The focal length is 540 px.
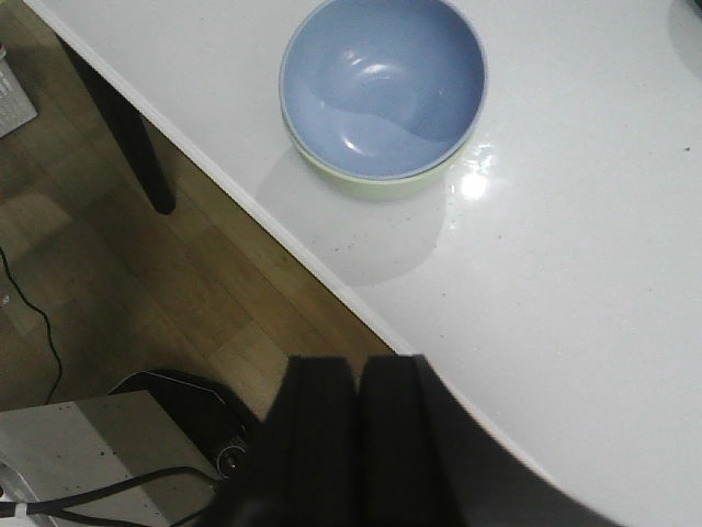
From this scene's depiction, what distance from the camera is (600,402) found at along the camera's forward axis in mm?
337

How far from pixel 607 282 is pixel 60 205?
1.196 meters

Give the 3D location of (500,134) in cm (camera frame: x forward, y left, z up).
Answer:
(42.4, -12.0, 9.1)

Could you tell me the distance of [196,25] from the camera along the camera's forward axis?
475mm

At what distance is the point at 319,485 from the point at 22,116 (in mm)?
1490

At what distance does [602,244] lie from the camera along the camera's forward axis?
38.2 cm

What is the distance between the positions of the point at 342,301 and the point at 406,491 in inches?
11.56

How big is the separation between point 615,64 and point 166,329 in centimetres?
93.5

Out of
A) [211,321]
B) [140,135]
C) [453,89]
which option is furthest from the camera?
[211,321]

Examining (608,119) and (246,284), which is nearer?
(608,119)

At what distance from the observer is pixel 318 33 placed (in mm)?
371

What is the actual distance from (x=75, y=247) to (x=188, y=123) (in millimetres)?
890

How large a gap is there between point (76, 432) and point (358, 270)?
1.512ft

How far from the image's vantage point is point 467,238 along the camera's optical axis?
1.263 ft

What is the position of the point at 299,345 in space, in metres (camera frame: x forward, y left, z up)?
(1.087, 0.096, -0.190)

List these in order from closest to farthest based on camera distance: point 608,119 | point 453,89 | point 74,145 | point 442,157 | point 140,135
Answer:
1. point 442,157
2. point 453,89
3. point 608,119
4. point 140,135
5. point 74,145

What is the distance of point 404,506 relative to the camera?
72mm

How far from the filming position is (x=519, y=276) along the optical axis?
372 millimetres

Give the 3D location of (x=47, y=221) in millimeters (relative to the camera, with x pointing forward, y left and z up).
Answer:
(1212, 667, 66)

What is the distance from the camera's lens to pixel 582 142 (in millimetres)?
419

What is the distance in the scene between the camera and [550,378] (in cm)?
34.3

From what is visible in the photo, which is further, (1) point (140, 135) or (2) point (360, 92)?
(1) point (140, 135)
